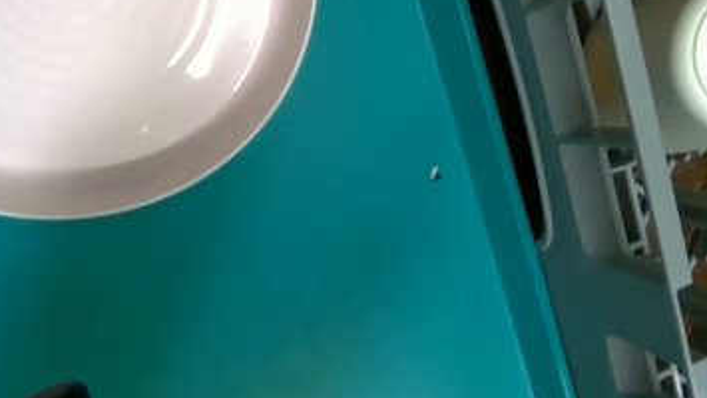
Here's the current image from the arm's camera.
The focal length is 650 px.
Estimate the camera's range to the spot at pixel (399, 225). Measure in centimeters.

Roughly 29.4 centimeters

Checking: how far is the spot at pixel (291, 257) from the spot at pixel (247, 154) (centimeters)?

Roughly 4.8 centimeters

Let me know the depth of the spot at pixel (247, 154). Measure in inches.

Roughly 10.9 inches

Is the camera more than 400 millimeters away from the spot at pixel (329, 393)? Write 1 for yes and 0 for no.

0

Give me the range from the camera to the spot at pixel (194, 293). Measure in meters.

Roughly 0.279 meters

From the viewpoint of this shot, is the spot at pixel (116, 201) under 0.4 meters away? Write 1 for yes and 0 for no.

1

